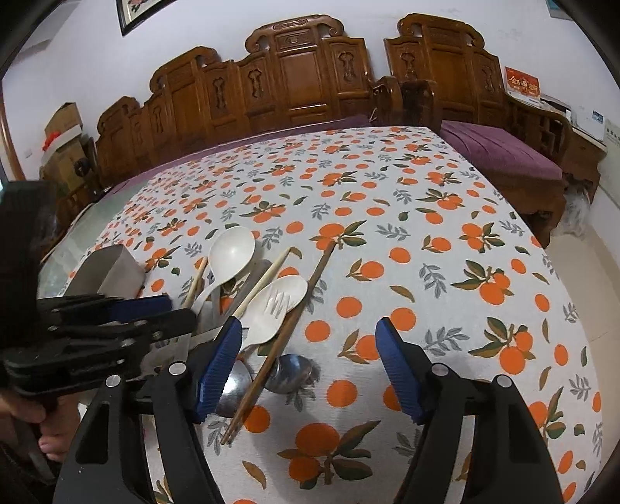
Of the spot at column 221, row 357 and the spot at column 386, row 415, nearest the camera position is the spot at column 221, row 357.
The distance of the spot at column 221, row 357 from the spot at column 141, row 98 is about 74.3 in.
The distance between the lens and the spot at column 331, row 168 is 15.0 in.
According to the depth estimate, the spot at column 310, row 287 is 8.4 in from the camera.
